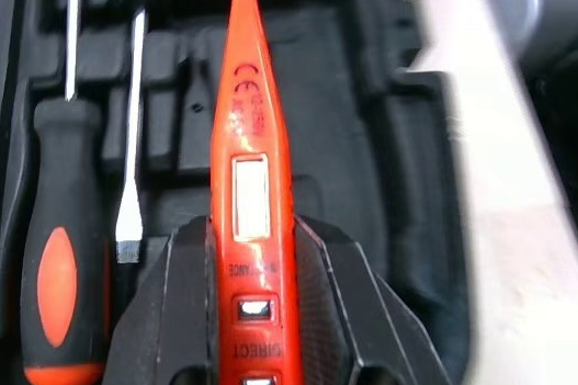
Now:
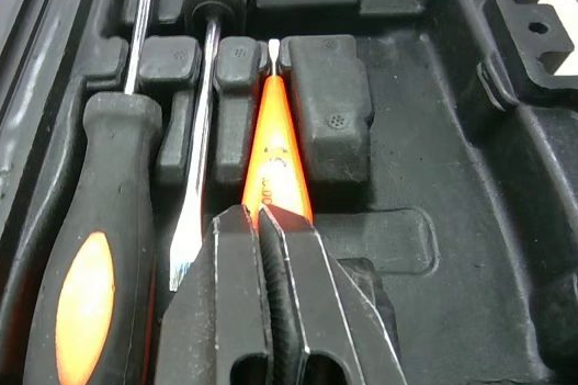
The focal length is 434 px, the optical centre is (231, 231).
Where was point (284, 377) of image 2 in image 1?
on the gripper
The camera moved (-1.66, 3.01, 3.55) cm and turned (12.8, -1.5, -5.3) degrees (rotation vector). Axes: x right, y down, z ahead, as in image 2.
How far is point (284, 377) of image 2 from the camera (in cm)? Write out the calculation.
Match in image 1: it moves with the camera, so can't triangulate
Depth by eye ≈ 6.2 cm
